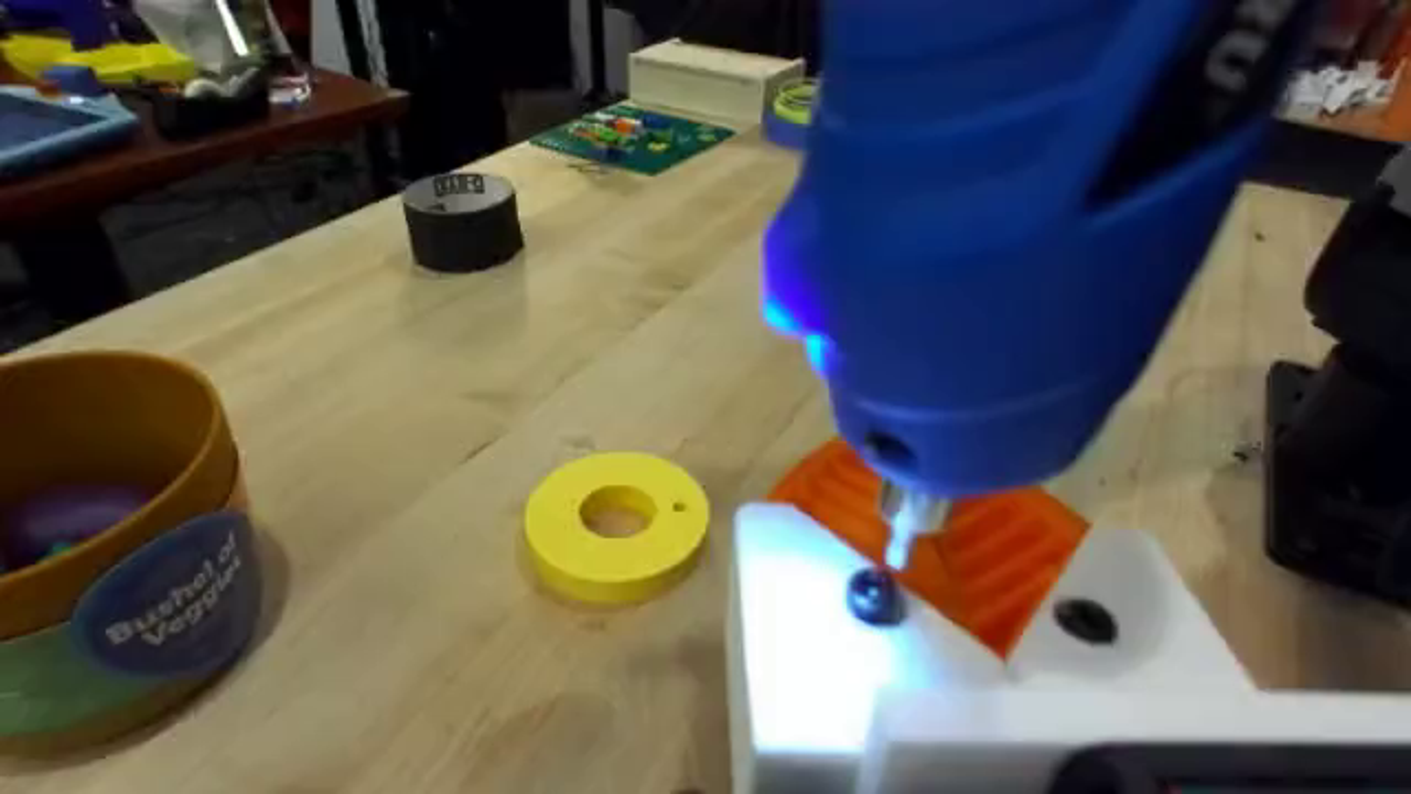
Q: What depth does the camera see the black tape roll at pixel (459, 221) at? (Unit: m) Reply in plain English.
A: The z-distance from the camera to the black tape roll at pixel (459, 221) is 0.594 m.
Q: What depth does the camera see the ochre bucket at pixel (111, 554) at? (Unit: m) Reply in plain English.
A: The z-distance from the camera to the ochre bucket at pixel (111, 554) is 0.255 m.
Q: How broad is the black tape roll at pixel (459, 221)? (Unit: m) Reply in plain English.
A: The true width of the black tape roll at pixel (459, 221) is 0.082 m.
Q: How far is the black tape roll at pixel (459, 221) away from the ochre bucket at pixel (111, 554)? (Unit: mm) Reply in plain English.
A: The direct distance between the black tape roll at pixel (459, 221) and the ochre bucket at pixel (111, 554) works out to 385 mm.
